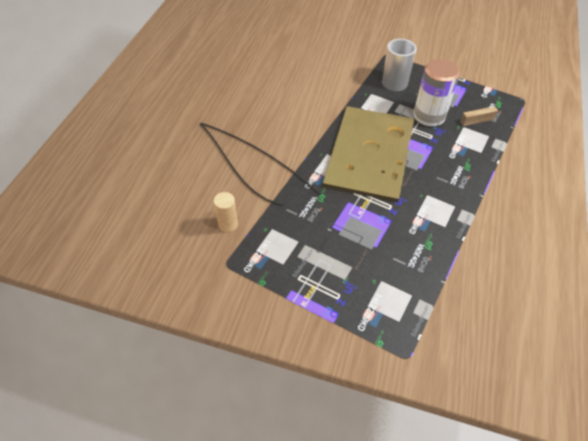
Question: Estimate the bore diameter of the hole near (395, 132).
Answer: 3.5cm

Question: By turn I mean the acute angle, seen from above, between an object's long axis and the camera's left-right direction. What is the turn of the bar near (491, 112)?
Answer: 16°

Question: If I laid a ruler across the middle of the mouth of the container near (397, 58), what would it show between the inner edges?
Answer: 5.2cm

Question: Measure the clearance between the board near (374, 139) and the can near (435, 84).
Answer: 0.7cm

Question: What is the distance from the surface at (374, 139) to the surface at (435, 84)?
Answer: 15.2cm

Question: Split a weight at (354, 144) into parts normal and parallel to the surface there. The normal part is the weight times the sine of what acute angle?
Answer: 90°

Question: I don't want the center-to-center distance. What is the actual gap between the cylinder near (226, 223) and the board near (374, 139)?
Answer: 17.4cm

